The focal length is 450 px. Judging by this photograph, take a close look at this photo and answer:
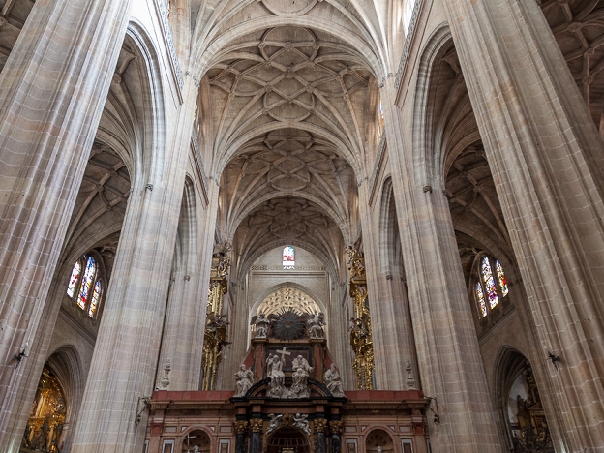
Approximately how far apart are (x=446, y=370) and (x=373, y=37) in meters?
12.4

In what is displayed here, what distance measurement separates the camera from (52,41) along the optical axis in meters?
6.60

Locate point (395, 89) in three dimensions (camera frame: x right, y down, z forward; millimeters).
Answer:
(3107, -4568, 15148)

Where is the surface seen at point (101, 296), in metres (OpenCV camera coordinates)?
(-11.48, 4.01, 25.41)

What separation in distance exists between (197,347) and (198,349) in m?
0.11

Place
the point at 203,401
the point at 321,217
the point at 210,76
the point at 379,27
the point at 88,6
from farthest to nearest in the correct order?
the point at 321,217
the point at 210,76
the point at 379,27
the point at 203,401
the point at 88,6

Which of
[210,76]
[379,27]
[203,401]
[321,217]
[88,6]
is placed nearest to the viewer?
[88,6]

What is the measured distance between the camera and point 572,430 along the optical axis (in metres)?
5.25

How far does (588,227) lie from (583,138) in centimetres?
131

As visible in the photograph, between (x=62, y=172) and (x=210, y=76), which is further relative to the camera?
(x=210, y=76)

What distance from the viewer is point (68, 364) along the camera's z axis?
73.3ft

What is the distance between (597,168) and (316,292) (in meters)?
31.2

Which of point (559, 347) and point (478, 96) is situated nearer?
point (559, 347)

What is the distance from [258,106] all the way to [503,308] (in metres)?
15.5

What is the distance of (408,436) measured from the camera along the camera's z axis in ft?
35.5

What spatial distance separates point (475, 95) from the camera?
24.8 feet

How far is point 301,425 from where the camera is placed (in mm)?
10912

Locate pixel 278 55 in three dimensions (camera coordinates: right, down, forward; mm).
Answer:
(-1084, -7760, 20459)

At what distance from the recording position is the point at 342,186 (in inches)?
1072

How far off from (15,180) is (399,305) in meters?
13.9

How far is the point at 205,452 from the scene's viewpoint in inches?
424

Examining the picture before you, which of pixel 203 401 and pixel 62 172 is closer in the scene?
pixel 62 172

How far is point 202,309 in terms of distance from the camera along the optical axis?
17.3 metres
